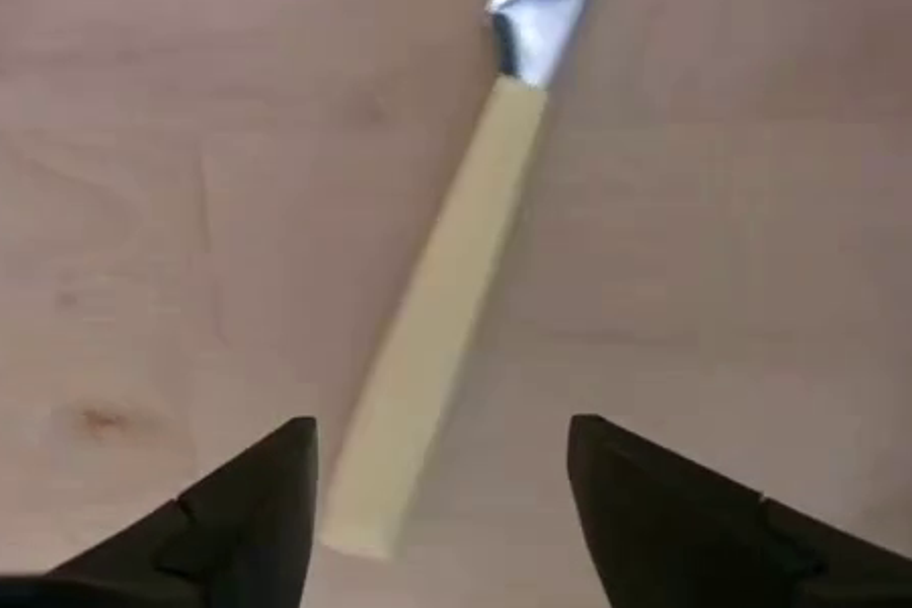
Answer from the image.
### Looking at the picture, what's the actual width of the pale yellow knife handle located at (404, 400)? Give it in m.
0.017 m.

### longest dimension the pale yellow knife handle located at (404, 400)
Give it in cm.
11.4 cm.

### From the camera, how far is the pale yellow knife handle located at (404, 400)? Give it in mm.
155 mm.

